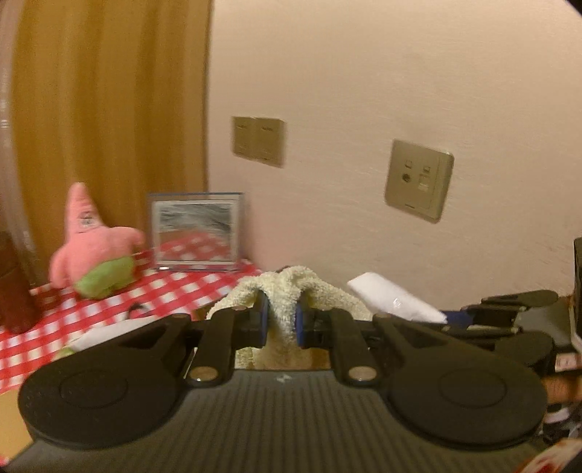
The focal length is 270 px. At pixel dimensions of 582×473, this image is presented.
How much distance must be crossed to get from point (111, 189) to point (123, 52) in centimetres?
32.7

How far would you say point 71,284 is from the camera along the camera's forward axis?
16.64 inches

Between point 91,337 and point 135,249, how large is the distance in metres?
0.274

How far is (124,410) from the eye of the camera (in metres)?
0.042

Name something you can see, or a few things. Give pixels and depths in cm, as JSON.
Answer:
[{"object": "pink starfish plush", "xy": [92, 251], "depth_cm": 44.1}, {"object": "red-checked tablecloth", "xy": [109, 302], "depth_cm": 48.4}]

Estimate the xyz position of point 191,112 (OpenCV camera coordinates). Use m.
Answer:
(-0.232, -0.306, 0.617)

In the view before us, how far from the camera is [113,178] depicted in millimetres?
541

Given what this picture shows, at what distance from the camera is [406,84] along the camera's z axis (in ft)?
0.920

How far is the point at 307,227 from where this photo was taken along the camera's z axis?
48.5 cm

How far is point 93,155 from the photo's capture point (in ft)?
1.589

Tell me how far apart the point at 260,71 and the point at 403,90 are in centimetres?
29.9

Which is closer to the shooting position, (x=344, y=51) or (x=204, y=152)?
(x=344, y=51)

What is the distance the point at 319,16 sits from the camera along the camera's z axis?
333mm

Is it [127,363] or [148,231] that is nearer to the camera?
[127,363]

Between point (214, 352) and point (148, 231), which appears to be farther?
point (148, 231)

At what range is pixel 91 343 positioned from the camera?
318 mm

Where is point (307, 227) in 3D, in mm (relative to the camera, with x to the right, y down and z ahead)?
(43, -11, 484)

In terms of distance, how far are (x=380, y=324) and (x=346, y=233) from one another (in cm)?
34.2
